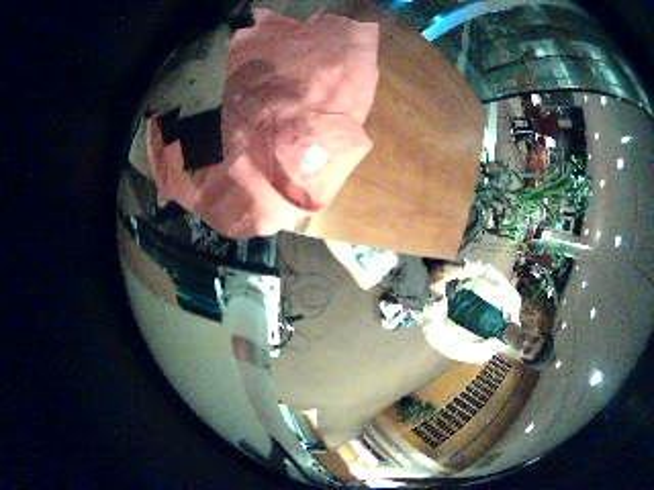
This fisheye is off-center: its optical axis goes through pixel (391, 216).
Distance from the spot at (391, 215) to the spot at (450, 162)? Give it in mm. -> about 227 mm
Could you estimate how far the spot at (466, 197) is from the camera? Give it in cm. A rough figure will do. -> about 45 cm
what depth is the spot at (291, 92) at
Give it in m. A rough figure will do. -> about 0.17 m
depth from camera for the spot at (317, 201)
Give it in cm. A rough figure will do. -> about 23 cm
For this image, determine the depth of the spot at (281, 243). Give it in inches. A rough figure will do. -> about 31 in
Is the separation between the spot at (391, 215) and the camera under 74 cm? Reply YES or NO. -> YES
